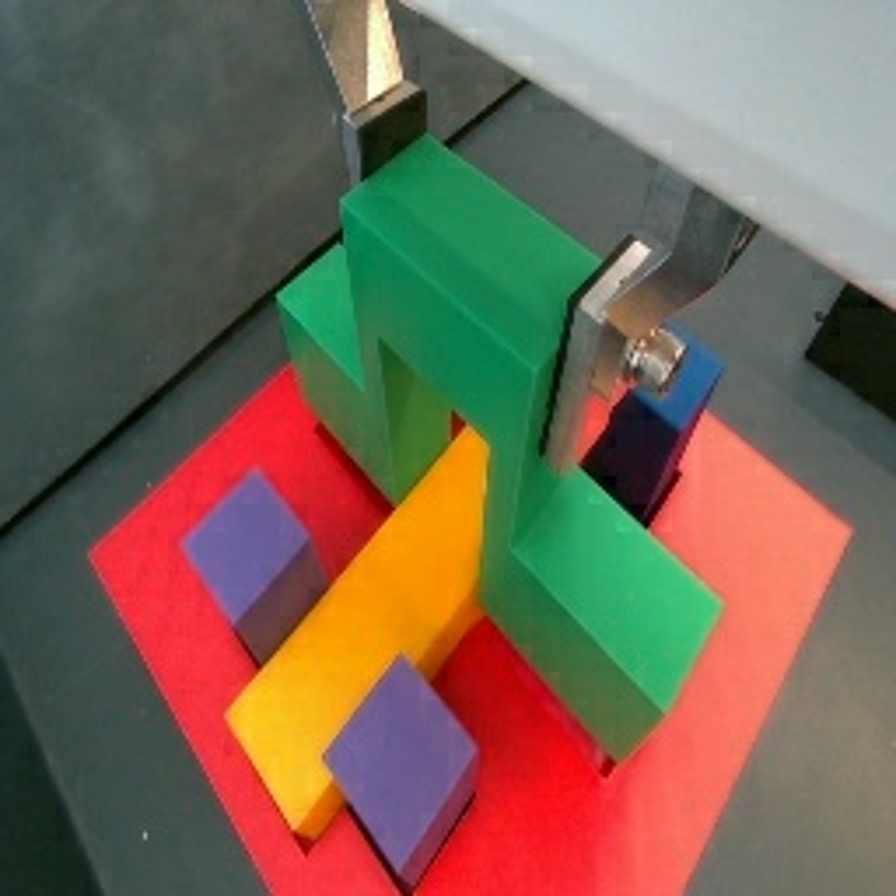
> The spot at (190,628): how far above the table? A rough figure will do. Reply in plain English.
The spot at (190,628) is 2 inches above the table.
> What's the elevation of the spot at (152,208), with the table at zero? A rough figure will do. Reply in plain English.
Measured up from the table, the spot at (152,208) is at 2 inches.
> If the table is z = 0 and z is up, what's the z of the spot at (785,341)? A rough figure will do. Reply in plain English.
The spot at (785,341) is 0 inches above the table.
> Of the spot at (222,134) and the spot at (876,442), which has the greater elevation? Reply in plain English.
Of the spot at (222,134) and the spot at (876,442), the spot at (222,134) is higher.
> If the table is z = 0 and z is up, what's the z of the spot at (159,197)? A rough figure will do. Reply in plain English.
Measured up from the table, the spot at (159,197) is at 2 inches.
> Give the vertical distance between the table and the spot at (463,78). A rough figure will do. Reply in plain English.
The spot at (463,78) is 1 inch above the table.
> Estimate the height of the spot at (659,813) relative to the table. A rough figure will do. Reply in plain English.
The spot at (659,813) is 2 inches above the table.
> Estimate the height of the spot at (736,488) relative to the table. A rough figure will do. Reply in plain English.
Relative to the table, the height of the spot at (736,488) is 2 inches.
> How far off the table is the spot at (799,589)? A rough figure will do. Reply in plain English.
The spot at (799,589) is 2 inches above the table.
